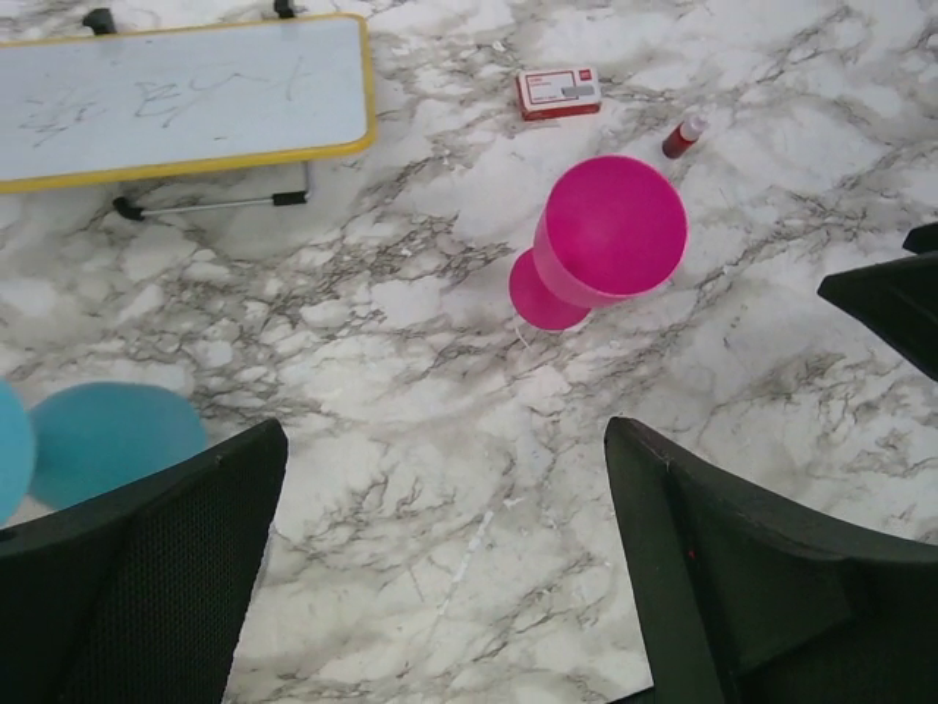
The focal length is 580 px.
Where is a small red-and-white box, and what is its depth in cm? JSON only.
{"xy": [551, 94], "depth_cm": 49.0}
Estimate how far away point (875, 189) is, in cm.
52.4
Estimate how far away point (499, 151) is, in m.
0.496
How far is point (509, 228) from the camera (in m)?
0.490
